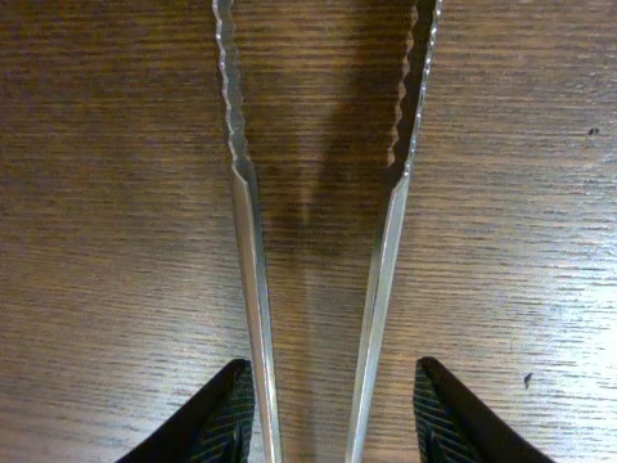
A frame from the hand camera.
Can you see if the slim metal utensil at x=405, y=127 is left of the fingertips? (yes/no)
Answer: No.
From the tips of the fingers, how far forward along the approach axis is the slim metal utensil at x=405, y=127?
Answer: Roughly 2.6 cm.
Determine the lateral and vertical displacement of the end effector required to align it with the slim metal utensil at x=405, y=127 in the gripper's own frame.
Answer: Right 1.7 cm / up 5.1 cm.
